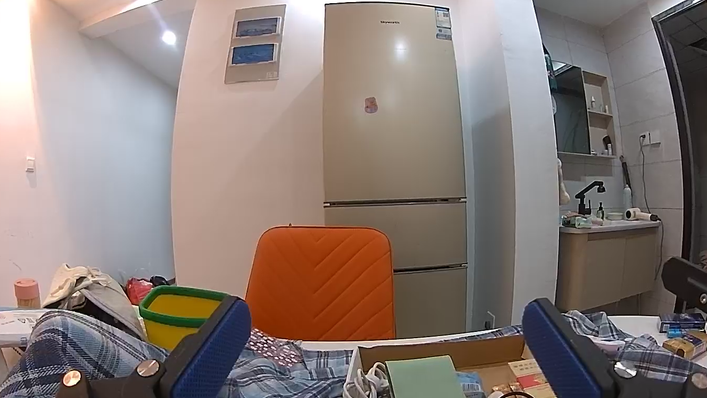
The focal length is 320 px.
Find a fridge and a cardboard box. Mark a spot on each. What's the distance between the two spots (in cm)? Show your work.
Fridge: pixel (393, 144), depth ≈ 113.9 cm
Cardboard box: pixel (504, 353), depth ≈ 39.1 cm
Offset across the image ≈ 44.2 cm
Depth offset = 113.9 - 39.1 = 74.8 cm
Total distance = √(offset across the image² + depth offset²) = √(44.2² + 74.8²) = 86.9 cm
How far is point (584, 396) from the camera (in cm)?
6.2
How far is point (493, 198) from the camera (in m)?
1.483
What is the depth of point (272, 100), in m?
1.578
